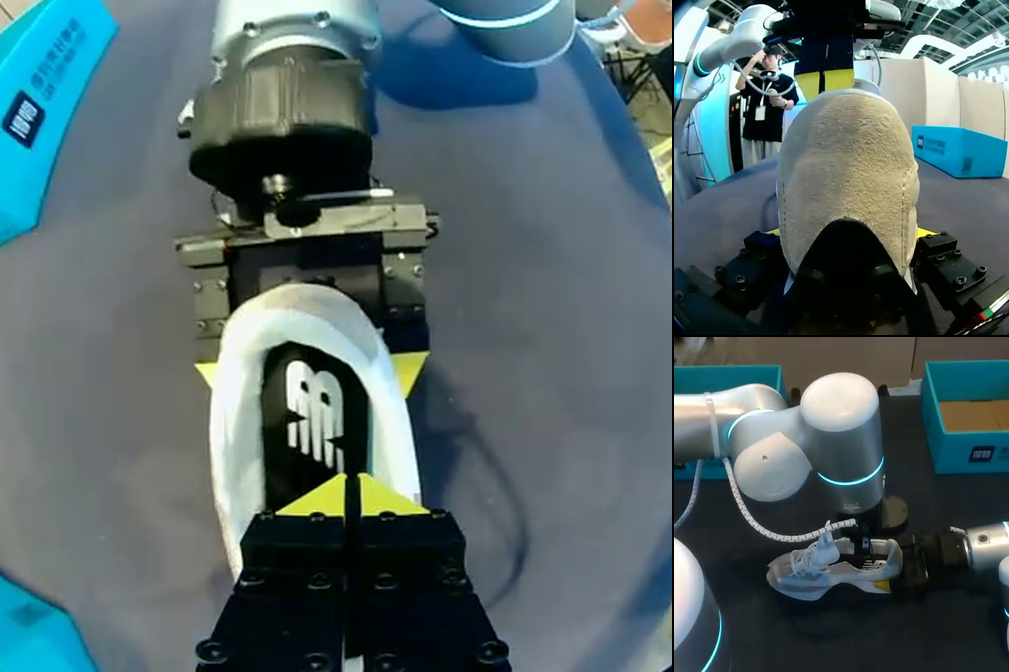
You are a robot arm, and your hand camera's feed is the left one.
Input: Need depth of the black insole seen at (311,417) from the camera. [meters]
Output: 0.184 meters
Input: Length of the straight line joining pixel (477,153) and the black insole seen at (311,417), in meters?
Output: 0.230 meters
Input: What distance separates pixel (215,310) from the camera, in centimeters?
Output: 17.9 centimeters
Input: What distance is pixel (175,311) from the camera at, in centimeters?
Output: 24.1 centimeters
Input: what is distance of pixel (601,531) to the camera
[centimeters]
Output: 19.4 centimeters
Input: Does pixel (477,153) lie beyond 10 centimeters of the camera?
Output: yep
